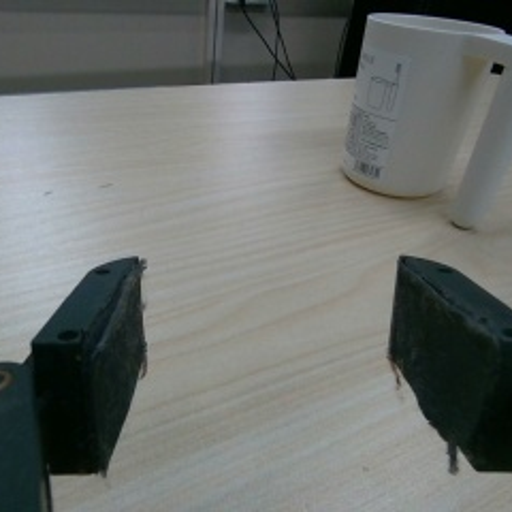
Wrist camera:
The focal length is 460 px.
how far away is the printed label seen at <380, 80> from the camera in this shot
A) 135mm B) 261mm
B) 261mm
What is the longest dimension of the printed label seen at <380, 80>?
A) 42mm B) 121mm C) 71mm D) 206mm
C) 71mm
